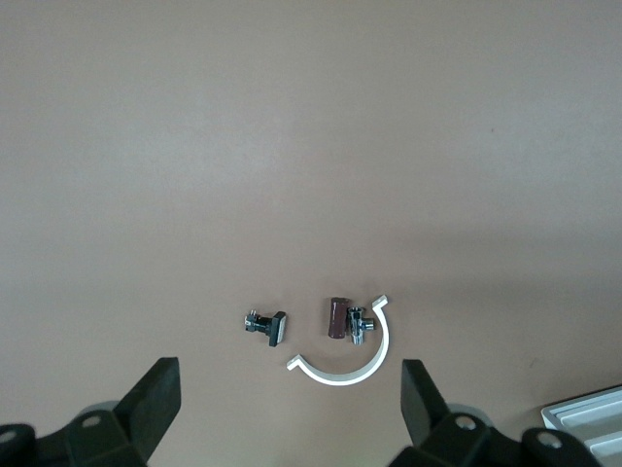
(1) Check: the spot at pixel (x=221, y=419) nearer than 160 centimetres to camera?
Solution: yes
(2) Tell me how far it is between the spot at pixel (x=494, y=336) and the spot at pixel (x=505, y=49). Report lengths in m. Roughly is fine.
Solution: 0.45 metres
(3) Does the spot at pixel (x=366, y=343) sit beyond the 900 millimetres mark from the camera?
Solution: no
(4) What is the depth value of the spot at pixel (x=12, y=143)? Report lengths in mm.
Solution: 613 millimetres
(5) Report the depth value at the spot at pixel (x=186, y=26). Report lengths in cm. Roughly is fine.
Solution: 57 centimetres
